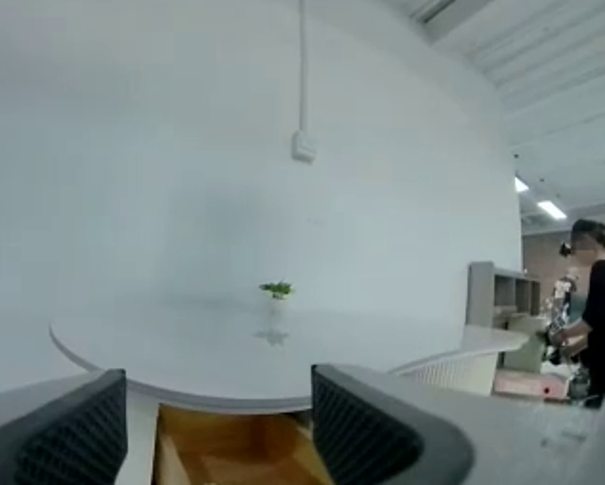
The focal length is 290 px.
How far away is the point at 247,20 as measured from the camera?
3.123 ft

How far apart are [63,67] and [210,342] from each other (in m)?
0.92

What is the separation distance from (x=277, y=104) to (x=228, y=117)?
0.21 meters

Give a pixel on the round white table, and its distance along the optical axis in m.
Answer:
[224,354], 0.358 m

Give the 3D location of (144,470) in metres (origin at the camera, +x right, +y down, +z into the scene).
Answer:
(-0.180, 0.305, 0.281)

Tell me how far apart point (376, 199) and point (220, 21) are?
93.2cm

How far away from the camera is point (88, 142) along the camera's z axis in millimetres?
628

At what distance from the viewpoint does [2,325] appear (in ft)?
1.56

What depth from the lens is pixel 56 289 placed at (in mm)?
567

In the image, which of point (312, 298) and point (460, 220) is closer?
point (312, 298)

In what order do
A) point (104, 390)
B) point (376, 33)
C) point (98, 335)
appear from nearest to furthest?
point (104, 390) → point (98, 335) → point (376, 33)

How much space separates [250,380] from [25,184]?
78.4 cm

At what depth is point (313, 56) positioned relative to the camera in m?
1.11

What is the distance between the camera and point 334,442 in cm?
10.3

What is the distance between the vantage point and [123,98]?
686 millimetres

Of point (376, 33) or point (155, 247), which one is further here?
point (376, 33)

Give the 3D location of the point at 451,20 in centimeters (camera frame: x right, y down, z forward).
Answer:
(99.9, -129.9, 149.0)

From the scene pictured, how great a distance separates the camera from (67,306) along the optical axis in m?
0.58
